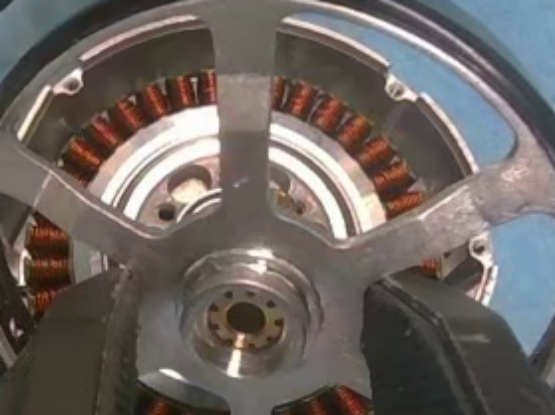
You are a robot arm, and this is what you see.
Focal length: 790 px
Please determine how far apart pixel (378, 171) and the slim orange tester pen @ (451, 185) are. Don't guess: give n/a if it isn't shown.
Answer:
n/a
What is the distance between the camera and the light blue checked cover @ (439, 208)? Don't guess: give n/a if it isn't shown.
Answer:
n/a
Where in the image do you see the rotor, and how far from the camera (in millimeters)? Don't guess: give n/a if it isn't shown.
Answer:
(283, 231), 94mm
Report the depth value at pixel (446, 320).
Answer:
Roughly 80mm
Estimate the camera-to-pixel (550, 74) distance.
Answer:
Roughly 198mm
